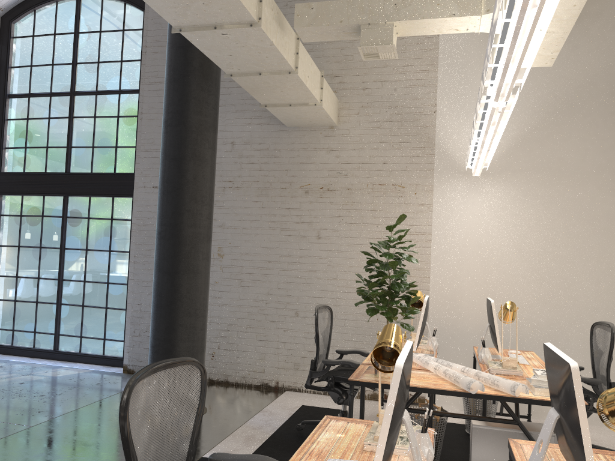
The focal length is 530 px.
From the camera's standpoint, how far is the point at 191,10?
130 inches

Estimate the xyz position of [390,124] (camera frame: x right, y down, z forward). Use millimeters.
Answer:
(906, -1254, 5846)

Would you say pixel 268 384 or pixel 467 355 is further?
pixel 268 384

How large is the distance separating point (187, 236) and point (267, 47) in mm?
1893

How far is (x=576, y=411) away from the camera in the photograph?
5.37ft

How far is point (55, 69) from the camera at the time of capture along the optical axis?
738 centimetres

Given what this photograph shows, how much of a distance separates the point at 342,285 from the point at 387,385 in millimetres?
2620

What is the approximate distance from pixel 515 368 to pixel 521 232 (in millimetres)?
2084

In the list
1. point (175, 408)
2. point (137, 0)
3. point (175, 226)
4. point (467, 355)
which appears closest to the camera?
point (175, 408)

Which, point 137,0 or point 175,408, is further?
point 137,0

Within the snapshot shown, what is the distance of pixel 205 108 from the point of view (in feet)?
16.3

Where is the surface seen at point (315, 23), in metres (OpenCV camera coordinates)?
(0.05, -1.49, 3.68)

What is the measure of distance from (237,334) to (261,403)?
3.27ft

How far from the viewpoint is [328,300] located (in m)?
5.92

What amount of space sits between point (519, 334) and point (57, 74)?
22.2 feet

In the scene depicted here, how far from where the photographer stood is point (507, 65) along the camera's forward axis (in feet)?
7.78

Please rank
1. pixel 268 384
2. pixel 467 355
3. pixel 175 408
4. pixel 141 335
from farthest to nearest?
1. pixel 141 335
2. pixel 268 384
3. pixel 467 355
4. pixel 175 408

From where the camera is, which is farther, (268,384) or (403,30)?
(268,384)

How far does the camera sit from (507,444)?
3.39m

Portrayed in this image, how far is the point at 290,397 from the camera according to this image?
5733 mm

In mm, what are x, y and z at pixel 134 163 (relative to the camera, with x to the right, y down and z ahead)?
(-2247, -979, 6931)

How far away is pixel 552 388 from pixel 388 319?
159 cm

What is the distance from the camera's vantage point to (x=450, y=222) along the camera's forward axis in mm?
5633
